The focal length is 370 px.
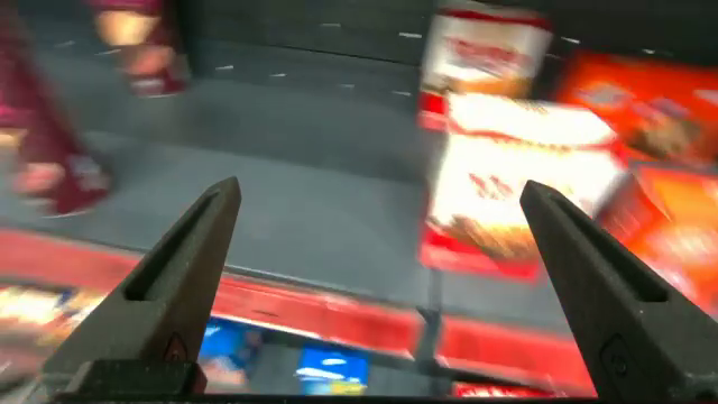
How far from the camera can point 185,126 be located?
41.8 cm

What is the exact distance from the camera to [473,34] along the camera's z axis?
0.39 meters

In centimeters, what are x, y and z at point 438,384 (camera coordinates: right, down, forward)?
(13.6, 30.6, 61.9)

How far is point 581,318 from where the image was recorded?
0.09 m

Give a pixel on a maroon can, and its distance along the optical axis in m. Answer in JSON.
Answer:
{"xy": [45, 135], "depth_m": 0.309}

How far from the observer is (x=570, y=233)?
9.7 centimetres

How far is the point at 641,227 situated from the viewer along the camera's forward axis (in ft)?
0.84

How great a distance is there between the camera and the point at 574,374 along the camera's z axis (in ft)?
0.89

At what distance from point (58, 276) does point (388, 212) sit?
306 mm

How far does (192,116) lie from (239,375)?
407 millimetres

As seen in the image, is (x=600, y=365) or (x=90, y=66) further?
(x=90, y=66)

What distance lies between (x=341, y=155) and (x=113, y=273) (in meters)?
0.24

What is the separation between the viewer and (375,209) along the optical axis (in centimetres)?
35.1

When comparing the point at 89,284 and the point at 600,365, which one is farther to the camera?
the point at 89,284

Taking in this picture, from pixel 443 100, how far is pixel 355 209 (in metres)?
0.19

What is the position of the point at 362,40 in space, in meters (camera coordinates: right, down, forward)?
(0.007, -0.218, 0.492)

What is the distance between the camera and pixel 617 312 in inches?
3.09

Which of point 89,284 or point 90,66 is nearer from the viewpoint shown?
point 89,284
